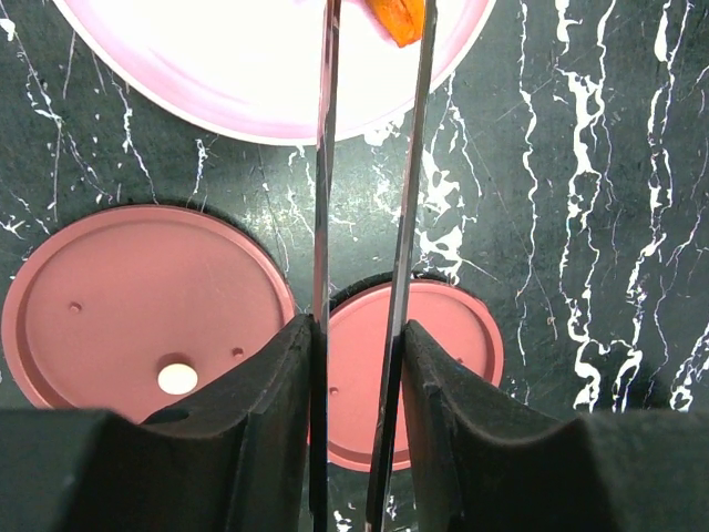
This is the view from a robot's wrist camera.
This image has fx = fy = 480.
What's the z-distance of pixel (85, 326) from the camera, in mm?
That's 254 mm.
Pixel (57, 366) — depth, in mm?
257 mm from the camera.
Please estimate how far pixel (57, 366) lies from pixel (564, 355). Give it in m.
0.336 m
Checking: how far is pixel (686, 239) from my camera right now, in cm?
34.7 cm.
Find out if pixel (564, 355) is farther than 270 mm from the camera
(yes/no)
yes
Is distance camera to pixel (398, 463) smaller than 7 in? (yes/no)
no
